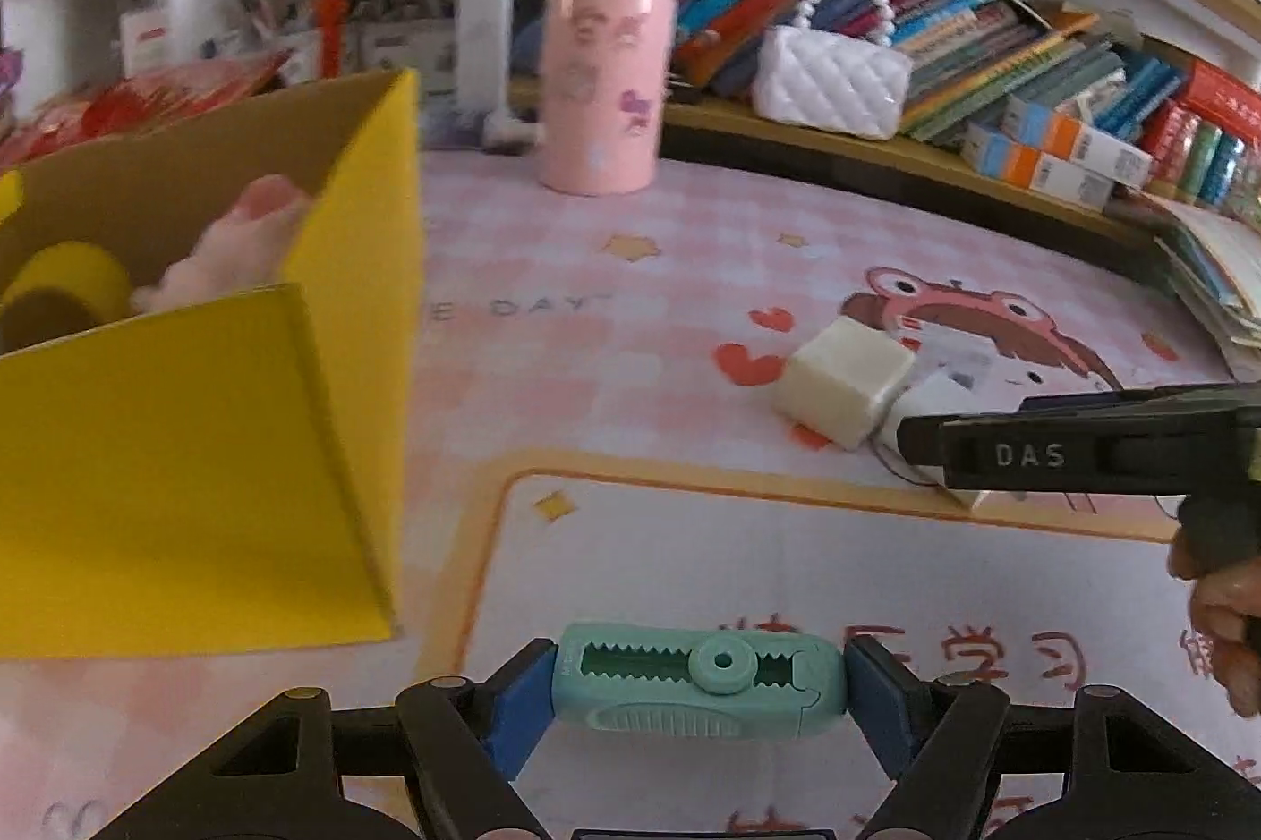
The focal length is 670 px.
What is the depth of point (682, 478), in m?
0.252
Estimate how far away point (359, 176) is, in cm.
15.8
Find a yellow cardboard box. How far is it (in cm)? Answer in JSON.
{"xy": [194, 474], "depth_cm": 11.9}
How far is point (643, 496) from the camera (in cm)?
24.3
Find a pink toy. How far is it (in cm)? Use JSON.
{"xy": [239, 252], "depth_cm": 20.4}
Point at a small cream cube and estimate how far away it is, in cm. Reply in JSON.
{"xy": [840, 382], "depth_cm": 26.5}
